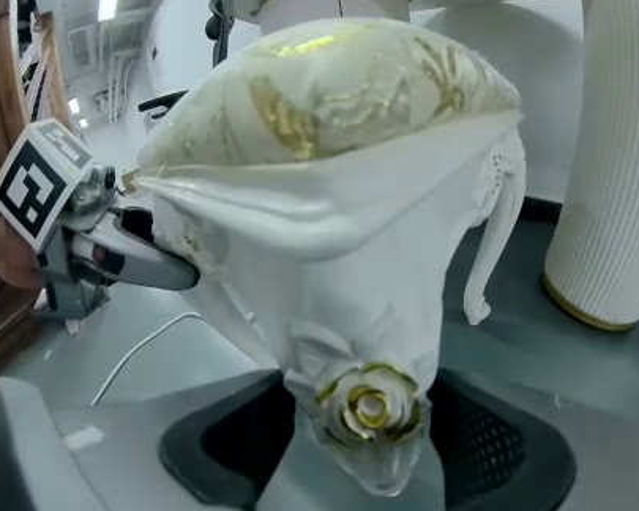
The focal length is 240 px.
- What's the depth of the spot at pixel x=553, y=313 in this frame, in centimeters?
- 37.1 cm
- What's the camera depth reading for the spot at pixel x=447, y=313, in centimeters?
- 47.9 cm
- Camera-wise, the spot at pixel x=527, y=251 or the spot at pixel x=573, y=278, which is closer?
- the spot at pixel x=573, y=278
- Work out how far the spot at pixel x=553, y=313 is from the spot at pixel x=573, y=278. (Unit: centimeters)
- 9.4 cm
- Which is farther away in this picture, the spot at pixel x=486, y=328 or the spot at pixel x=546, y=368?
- the spot at pixel x=486, y=328
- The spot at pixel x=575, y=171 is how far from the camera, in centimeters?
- 30.7 cm
